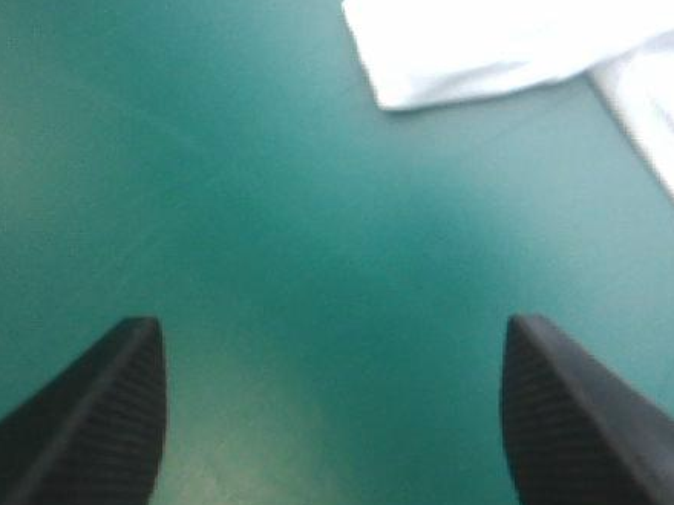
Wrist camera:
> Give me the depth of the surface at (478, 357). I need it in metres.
about 0.276 metres
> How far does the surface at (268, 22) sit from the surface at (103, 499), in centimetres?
about 21.7 centimetres
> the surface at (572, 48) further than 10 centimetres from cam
yes
